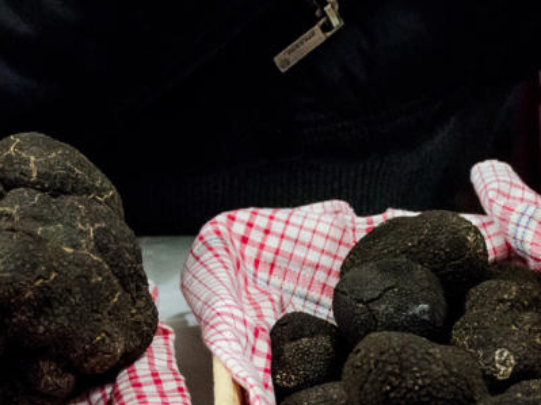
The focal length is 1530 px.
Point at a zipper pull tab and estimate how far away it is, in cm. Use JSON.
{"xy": [311, 37], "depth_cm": 76.8}
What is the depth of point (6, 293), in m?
0.62
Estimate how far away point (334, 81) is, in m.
0.78
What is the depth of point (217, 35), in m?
0.73
